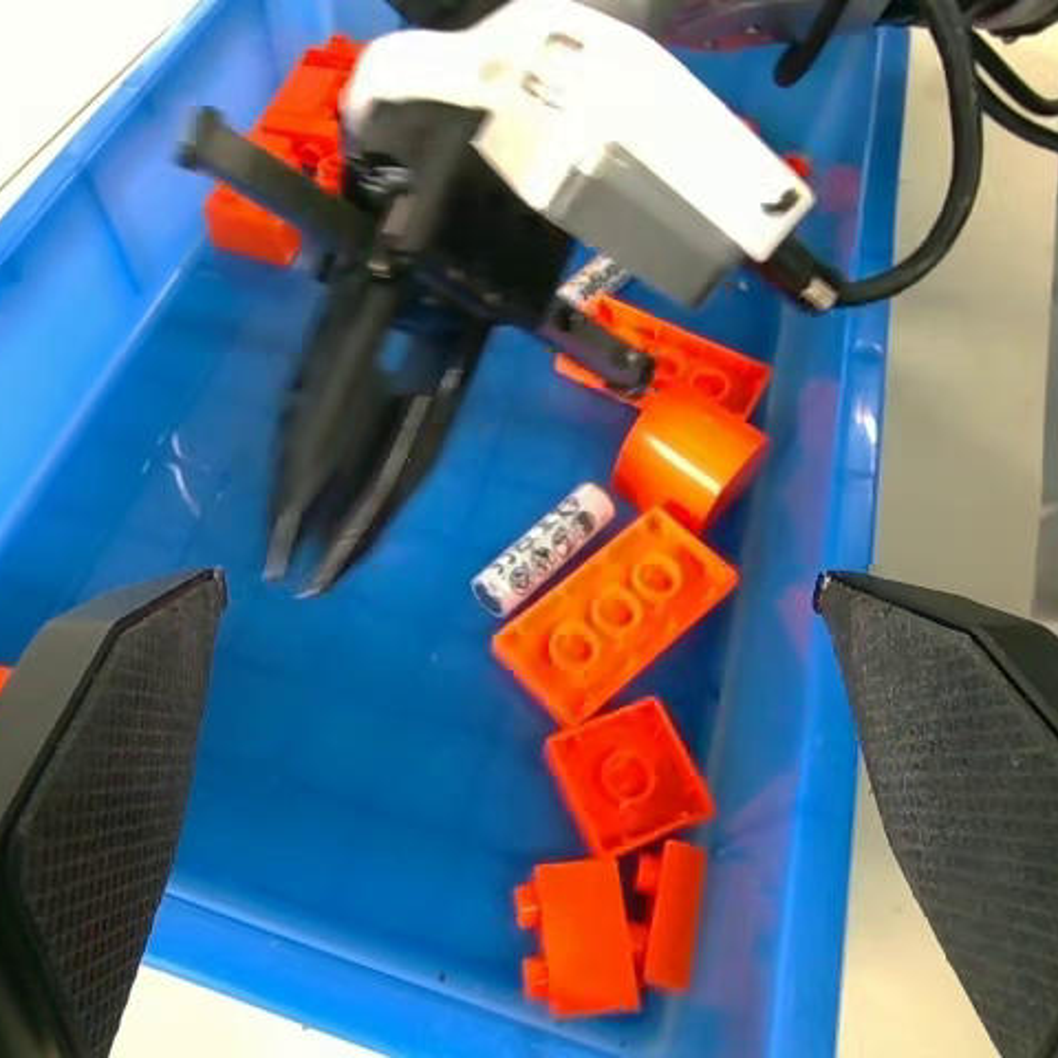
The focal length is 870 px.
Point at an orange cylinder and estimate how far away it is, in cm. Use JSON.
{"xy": [691, 457], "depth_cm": 22.9}
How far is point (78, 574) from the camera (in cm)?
24.0
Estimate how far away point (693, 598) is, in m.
0.220
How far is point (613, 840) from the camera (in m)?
0.195
